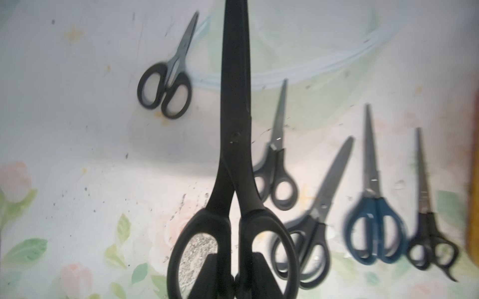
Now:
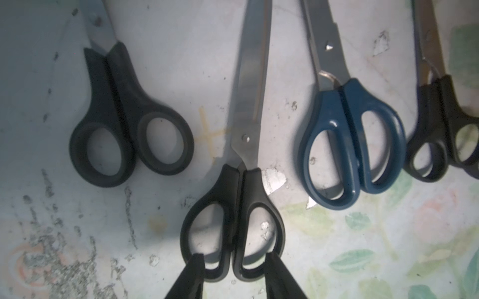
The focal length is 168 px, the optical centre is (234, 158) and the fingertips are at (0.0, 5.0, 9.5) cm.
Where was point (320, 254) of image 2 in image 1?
[345, 292]
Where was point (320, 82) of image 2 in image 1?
[366, 193]
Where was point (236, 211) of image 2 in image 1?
[306, 242]
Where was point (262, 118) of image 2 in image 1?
[334, 199]
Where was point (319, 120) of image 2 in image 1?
[362, 211]
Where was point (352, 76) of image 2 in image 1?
[383, 196]
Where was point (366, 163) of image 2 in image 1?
[383, 243]
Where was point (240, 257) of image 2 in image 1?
[302, 270]
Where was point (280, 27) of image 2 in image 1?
[352, 163]
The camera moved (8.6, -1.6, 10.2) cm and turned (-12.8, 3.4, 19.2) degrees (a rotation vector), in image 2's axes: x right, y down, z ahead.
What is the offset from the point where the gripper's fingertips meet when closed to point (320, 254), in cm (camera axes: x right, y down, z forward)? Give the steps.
Same point in image 1: (345, 292)
Lens distortion: small, but non-square pixels can throw off triangulation
Estimated depth ≈ 12.5 cm
Right of the camera ≈ 6.5 cm
Down from the camera ≈ 6.7 cm
Offset = (right, down, depth) − fingertips = (6.5, 6.7, 12.5) − (0.0, 5.0, 9.5) = (6.5, 1.7, 3.0) cm
Between the fingers? no
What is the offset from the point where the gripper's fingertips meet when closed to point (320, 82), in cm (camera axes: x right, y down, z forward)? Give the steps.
Same point in image 1: (366, 193)
Lens distortion: small, but non-square pixels can throw off triangulation
Estimated depth ≈ 9.7 cm
Right of the camera ≈ 5.0 cm
Down from the camera ≈ -4.1 cm
Offset = (right, down, depth) − fingertips = (5.0, -4.1, 9.7) − (0.0, 5.0, 9.5) = (5.0, -9.1, 0.2) cm
Between the fingers? no
